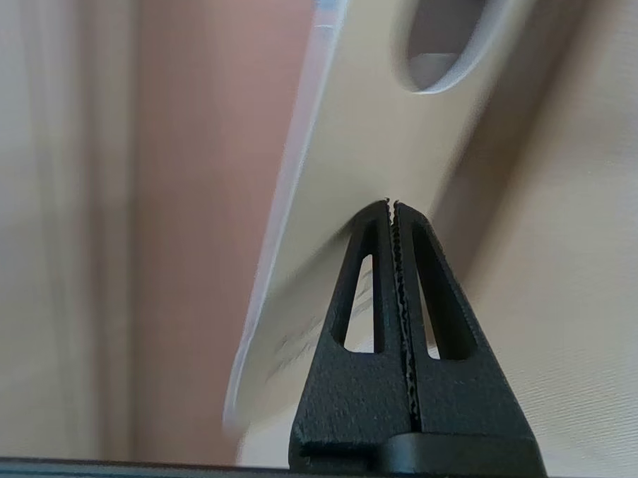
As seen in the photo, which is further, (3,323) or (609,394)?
(3,323)

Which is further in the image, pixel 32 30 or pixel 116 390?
pixel 116 390

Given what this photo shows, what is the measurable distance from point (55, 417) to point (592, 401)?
0.61 m

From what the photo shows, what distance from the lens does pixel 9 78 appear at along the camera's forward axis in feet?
1.26

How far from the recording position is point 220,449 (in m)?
0.59

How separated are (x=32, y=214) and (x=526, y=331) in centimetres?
44.5

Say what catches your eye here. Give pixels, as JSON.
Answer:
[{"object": "sign", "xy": [359, 161]}]

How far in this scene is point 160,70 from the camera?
46.2 centimetres

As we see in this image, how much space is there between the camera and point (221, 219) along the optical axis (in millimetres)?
458

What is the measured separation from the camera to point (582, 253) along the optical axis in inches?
5.85

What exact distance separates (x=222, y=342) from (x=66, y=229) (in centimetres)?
19.9

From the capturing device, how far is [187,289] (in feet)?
1.78

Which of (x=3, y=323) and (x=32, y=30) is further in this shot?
(x=3, y=323)

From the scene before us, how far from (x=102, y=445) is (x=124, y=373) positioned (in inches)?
4.51

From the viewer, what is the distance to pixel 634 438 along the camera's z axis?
0.502ft

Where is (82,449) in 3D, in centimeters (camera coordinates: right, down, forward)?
(-33.2, 29.7, 65.9)

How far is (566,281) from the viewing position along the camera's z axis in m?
0.15

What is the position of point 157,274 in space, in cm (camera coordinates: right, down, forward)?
(-20.0, 4.4, 58.3)
